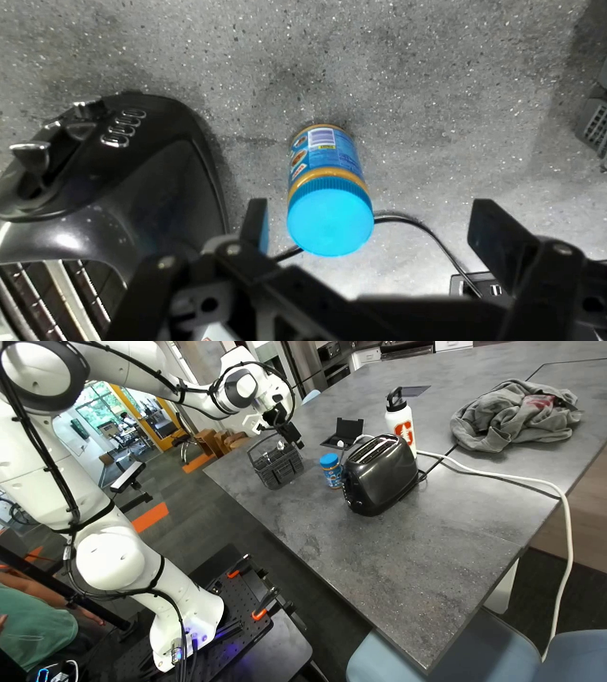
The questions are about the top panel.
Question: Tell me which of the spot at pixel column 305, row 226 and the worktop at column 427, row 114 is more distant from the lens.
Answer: I'd go with the worktop at column 427, row 114.

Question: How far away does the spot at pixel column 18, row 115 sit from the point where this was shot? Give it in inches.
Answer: Looks like 15.4 inches.

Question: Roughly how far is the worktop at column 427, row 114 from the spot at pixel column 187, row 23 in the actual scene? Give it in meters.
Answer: Just about 0.258 meters.

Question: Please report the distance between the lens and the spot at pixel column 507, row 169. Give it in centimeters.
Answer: 44.2 centimeters or so.

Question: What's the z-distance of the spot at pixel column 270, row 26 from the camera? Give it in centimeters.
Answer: Roughly 35.1 centimeters from the viewpoint.

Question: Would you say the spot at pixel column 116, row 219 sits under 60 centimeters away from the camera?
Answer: Yes.

